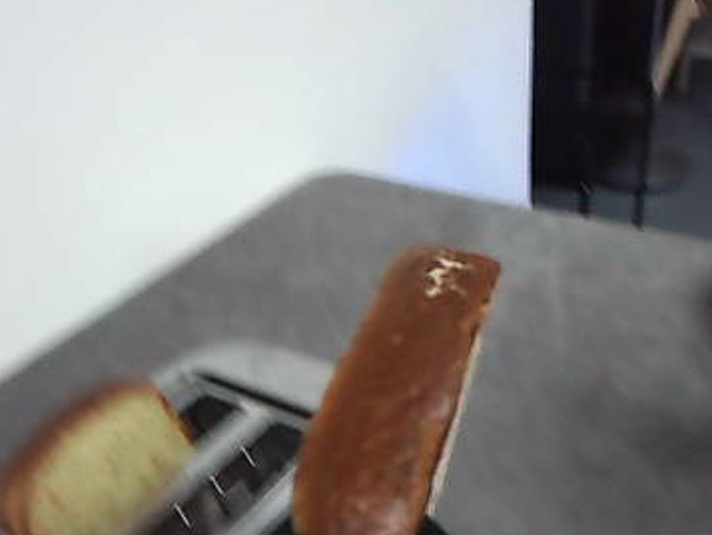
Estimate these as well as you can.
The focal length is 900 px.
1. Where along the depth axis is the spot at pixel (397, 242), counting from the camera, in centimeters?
Around 102.8 centimeters.
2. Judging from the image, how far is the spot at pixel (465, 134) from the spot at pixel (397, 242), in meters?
About 0.621 meters apart.
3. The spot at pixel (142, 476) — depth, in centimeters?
That's 45.8 centimeters.
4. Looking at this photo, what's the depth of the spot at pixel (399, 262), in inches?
I'd say 5.0 inches.
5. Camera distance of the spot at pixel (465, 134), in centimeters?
Its depth is about 159.7 centimeters.
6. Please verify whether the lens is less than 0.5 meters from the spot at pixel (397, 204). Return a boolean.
False
